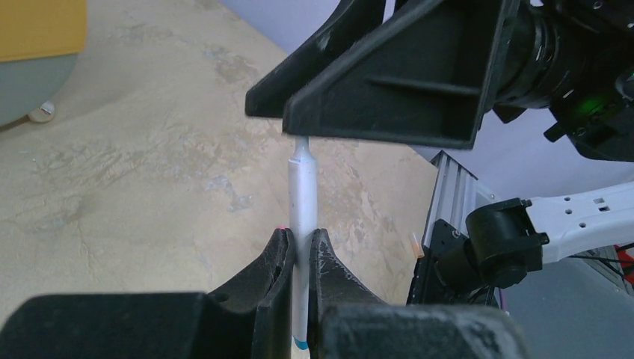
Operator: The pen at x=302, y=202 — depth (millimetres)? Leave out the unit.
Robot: 136
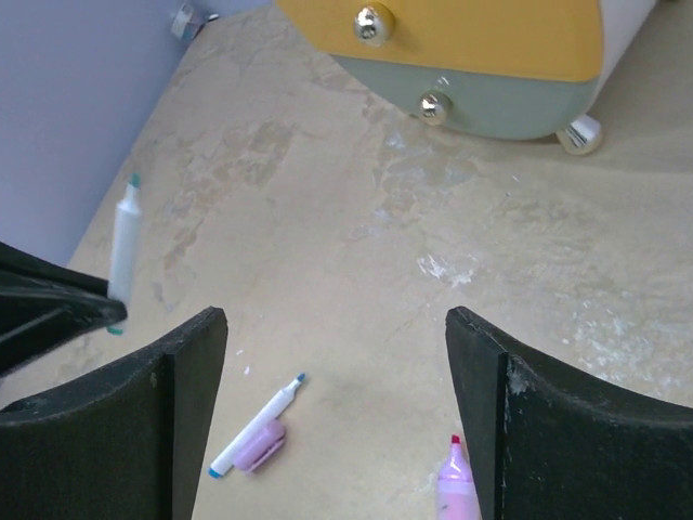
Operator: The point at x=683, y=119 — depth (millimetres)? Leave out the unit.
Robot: 277
